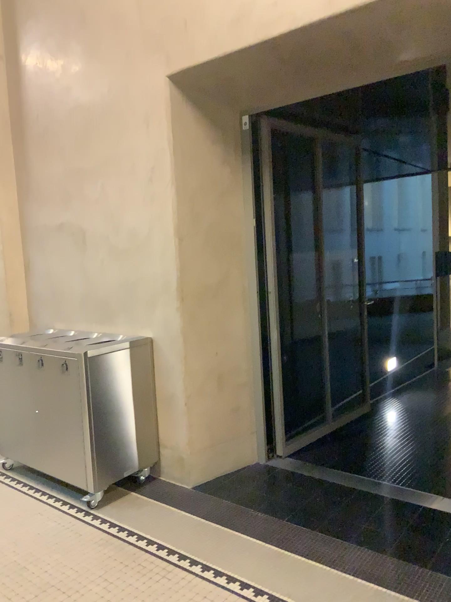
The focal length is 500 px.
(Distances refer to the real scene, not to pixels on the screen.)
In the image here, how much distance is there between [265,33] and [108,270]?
1.93 meters

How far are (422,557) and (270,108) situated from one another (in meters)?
2.87

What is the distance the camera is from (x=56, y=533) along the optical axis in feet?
9.30

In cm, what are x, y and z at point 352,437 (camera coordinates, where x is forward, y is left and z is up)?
(417, -107, -119)

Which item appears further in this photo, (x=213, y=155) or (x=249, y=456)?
(x=249, y=456)

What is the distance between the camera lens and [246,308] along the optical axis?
12.0 feet

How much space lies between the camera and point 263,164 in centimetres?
354

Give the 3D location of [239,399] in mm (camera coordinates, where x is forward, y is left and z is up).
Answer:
(3637, -110, -765)

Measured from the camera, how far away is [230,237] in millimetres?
3523

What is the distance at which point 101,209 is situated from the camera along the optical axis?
3.70 m

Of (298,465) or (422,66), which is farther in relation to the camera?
(298,465)

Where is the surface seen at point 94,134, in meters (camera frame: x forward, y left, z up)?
(3.66, 0.96, 1.17)

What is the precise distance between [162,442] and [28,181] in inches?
96.5

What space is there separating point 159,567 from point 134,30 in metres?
3.20

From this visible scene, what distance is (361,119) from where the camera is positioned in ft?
14.4

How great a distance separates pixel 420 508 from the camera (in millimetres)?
2918

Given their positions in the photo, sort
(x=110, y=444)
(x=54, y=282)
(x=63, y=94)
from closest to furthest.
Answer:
(x=110, y=444)
(x=63, y=94)
(x=54, y=282)

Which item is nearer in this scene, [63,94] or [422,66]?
[422,66]

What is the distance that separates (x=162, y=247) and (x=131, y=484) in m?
1.62

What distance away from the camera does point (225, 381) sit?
3.55 meters

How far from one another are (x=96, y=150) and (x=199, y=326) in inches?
59.7

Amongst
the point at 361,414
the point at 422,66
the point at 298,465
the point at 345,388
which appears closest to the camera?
the point at 422,66

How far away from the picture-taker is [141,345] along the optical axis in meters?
3.33
